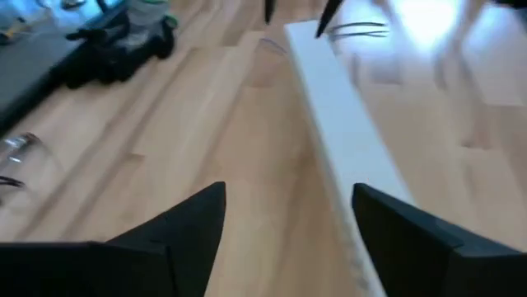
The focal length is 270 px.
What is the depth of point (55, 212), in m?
0.289
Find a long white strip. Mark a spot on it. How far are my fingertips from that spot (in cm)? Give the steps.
Where the fingertips would meet: at (290, 198), depth ≈ 11.0 cm
Long white strip: at (354, 156), depth ≈ 23.3 cm
Forward = object depth - fingertip depth = 23.3 - 11.0 = 12.3 cm
Right of the fingertips ≈ 6.7 cm
Down from the fingertips ≈ -1.5 cm
Straight-line distance = √(forward² + right² + down²) = √(12.3² + 6.7² + (-1.5)²) = 14.1 cm
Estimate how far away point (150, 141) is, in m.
0.345
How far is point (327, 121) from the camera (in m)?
0.266
